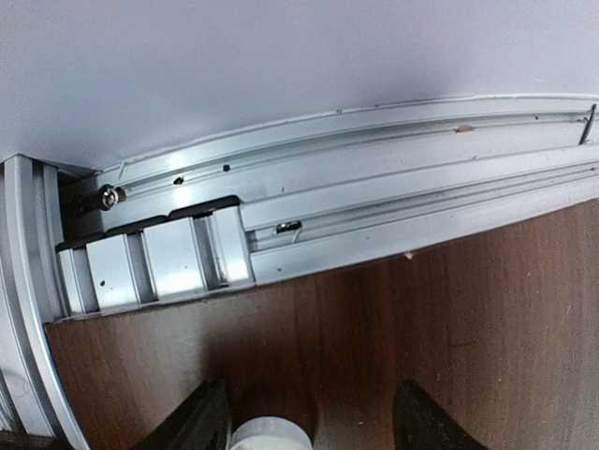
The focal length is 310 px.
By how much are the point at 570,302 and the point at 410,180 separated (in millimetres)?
93

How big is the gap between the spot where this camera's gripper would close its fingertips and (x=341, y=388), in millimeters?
11

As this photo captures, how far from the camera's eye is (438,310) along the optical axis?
0.328 ft

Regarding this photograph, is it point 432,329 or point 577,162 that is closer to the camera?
point 432,329

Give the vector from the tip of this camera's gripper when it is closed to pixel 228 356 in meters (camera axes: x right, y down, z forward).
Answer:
(-0.027, -0.013, 0.002)

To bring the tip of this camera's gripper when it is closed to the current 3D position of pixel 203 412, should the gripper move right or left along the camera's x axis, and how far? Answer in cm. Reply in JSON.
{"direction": "left", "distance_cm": 2.9}

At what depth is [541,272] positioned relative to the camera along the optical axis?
0.103 m

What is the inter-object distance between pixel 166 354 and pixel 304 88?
11.1 cm

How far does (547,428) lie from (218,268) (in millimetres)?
173

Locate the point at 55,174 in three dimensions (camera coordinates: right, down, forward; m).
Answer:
(-0.120, -0.028, 0.115)

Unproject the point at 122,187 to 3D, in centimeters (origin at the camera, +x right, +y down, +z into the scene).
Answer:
(-9.5, -2.4, 14.1)

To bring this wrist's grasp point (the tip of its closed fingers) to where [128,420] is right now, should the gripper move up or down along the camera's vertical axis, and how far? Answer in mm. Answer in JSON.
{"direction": "down", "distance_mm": 18}

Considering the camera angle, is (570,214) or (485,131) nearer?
(570,214)

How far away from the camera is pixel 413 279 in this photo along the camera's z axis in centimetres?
10.0

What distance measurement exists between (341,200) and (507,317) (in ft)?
0.262

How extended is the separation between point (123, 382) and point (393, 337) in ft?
0.322

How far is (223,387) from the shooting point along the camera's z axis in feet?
0.294

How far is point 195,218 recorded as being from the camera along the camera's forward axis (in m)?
0.113

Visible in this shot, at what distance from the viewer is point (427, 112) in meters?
0.150

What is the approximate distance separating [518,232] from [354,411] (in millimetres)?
90

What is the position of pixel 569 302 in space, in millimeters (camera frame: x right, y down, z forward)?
(116, 30, 105)

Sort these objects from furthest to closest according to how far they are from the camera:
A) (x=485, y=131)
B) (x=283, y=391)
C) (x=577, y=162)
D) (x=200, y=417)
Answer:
1. (x=485, y=131)
2. (x=577, y=162)
3. (x=283, y=391)
4. (x=200, y=417)

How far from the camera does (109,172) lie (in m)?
0.139

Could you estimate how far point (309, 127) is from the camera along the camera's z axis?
14.7 cm

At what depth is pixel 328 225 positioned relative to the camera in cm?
12.0

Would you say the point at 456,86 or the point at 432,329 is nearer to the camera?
the point at 432,329

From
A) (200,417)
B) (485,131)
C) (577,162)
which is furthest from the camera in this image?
(485,131)
